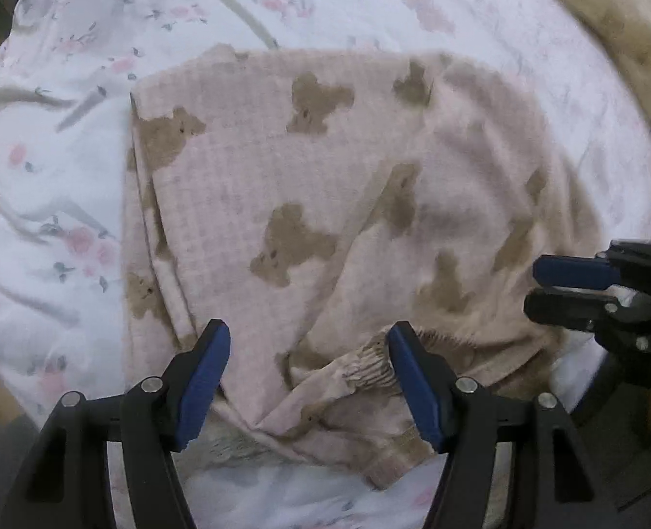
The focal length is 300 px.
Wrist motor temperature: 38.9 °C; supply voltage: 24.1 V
Input: The white floral bedsheet at column 63, row 190 is how far from the camera?
Output: 13.3 cm
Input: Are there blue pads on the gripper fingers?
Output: Yes, the gripper fingers have blue pads.
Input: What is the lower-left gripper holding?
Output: Nothing visible between its fingers
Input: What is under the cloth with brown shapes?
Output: A white floral sheet
Input: depth from camera for pixel column 179, row 97
Output: 15.3 cm
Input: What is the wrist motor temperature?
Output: The wrist motor temperature is 38.9 °C.
Input: Compare the depth of pixel column 277, row 361 and pixel column 470, row 436. Which is farther?
Output: Pixel column 277, row 361
